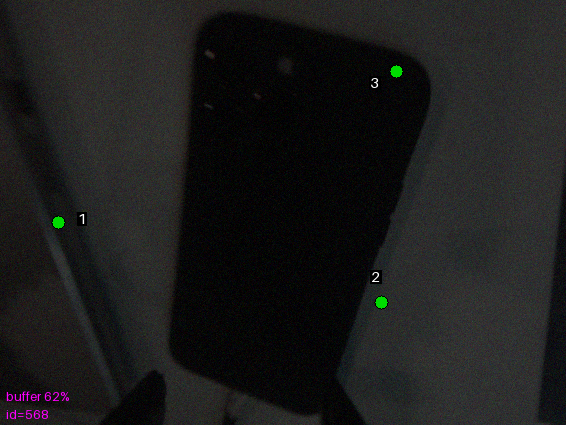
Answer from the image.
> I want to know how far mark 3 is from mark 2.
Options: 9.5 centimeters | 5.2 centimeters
9.5 centimeters
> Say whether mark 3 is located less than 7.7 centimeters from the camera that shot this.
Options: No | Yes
No
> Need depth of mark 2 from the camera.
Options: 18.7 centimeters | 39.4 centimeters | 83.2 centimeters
18.7 centimeters
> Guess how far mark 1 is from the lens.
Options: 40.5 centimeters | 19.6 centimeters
19.6 centimeters
